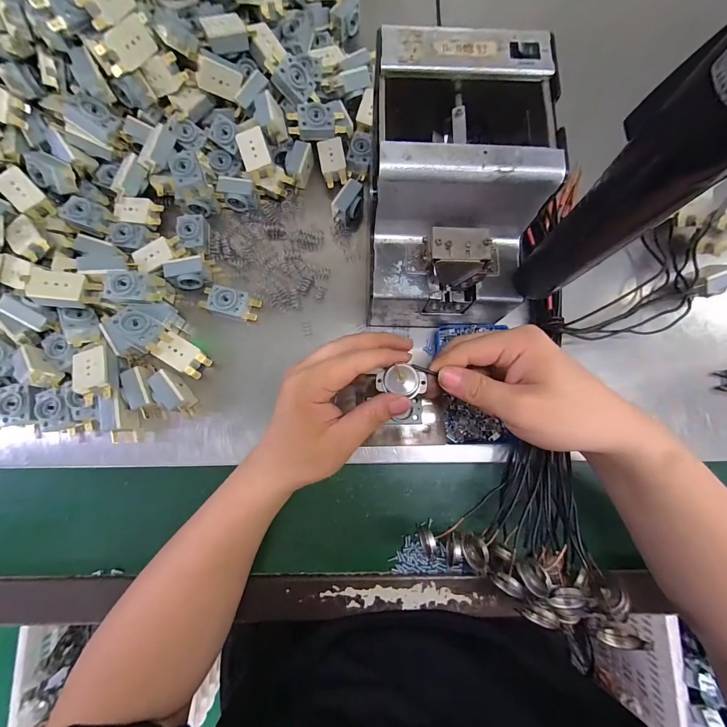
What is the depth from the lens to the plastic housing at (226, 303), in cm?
33.0
